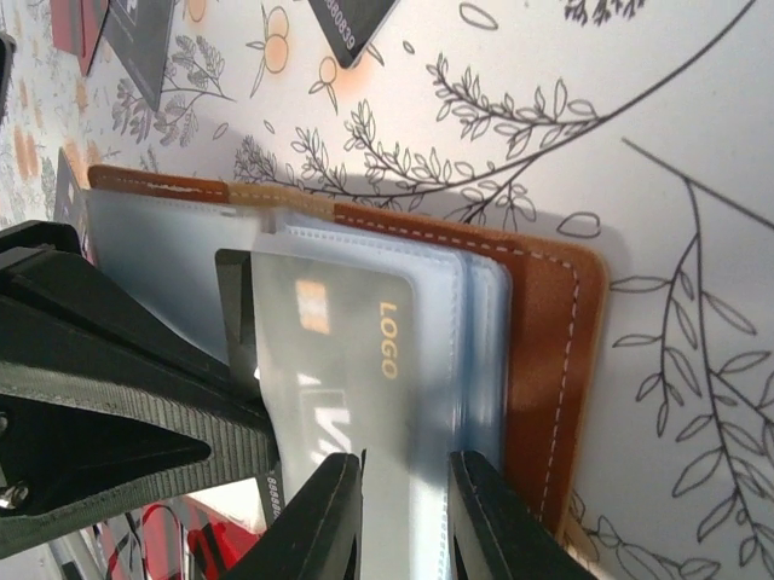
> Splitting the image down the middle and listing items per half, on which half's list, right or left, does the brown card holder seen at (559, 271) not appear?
left
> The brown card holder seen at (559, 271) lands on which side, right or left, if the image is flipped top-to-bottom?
right
